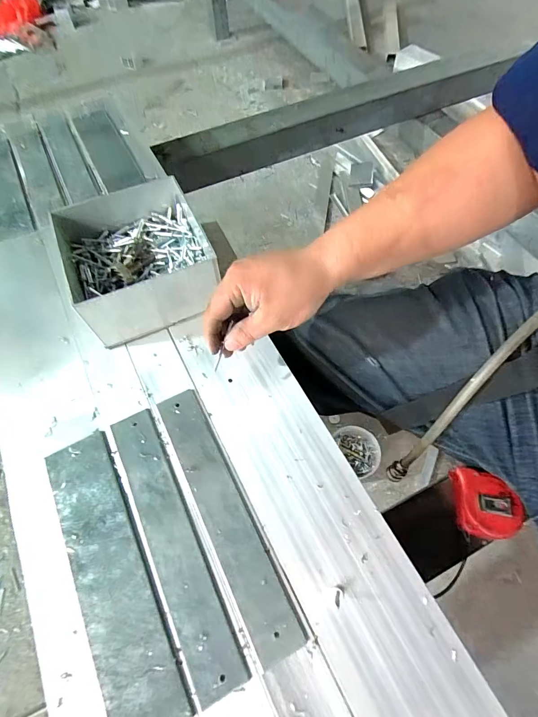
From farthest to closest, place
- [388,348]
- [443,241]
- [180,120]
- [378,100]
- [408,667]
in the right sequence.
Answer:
1. [180,120]
2. [378,100]
3. [388,348]
4. [443,241]
5. [408,667]

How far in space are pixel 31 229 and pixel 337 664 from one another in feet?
2.033

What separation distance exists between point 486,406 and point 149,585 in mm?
370

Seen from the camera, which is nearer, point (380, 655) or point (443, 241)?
point (380, 655)

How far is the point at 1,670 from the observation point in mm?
712

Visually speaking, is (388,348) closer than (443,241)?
No

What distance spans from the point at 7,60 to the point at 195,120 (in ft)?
3.228

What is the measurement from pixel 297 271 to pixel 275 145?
65.4cm

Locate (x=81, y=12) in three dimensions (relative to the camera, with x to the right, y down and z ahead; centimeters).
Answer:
(-100.9, -186.5, 192.7)

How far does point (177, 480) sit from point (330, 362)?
0.219 m

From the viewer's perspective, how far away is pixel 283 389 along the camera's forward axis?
389 millimetres

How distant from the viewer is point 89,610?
299 millimetres

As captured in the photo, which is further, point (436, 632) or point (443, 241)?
point (443, 241)

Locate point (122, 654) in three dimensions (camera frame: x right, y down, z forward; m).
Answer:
(-0.116, 0.235, 0.285)

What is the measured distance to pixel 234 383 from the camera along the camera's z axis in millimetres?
392

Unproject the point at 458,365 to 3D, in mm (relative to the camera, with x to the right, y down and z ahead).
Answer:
(204, 7, 386)

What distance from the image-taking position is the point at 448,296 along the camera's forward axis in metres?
0.408

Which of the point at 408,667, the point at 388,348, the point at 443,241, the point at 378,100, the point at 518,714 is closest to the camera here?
the point at 408,667

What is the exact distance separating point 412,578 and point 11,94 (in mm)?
2253

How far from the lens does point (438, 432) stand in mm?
407

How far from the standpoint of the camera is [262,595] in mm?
301

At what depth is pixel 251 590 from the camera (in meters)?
0.303

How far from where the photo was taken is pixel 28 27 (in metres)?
1.768
